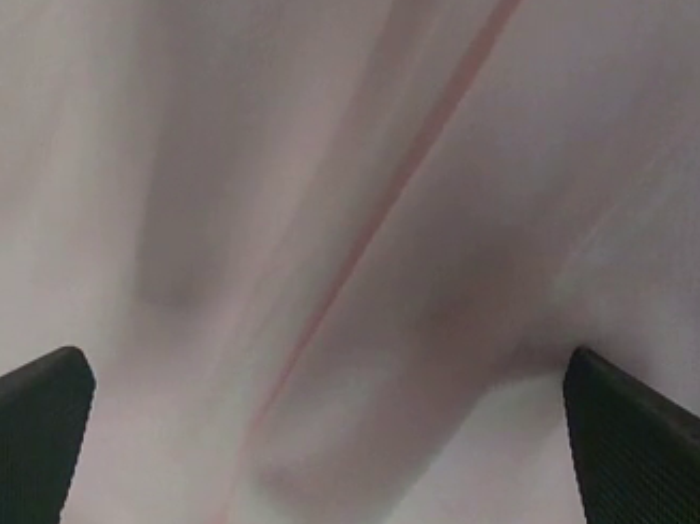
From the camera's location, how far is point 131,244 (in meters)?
0.155

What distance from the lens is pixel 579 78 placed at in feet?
0.389

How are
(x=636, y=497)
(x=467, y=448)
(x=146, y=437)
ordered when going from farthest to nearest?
(x=146, y=437), (x=467, y=448), (x=636, y=497)

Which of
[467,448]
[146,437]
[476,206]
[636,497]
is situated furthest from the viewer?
[146,437]

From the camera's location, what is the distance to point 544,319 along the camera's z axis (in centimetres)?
13.6

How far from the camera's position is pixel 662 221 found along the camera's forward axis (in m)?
0.123

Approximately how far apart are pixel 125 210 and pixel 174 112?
23 millimetres

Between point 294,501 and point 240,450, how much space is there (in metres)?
0.015

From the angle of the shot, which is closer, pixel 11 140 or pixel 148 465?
pixel 11 140

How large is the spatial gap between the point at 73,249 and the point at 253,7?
6.2 cm

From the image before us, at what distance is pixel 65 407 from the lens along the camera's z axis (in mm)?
137

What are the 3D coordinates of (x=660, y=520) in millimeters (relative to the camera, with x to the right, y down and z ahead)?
(38, 32, 102)

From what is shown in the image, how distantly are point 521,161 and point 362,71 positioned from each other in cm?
2.8

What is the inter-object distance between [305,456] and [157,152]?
63mm

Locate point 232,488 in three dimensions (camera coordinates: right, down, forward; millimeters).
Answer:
(-24, 46, 169)

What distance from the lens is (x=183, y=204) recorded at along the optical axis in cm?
14.7

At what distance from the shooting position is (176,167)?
144mm

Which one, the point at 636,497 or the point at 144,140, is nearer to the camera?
the point at 636,497

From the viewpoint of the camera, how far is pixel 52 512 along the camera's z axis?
0.131 m

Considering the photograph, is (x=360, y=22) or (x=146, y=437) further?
(x=146, y=437)

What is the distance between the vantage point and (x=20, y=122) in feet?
0.498

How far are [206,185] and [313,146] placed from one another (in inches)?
0.80

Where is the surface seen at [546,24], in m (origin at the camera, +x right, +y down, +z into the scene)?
(0.028, -0.033, 0.117)
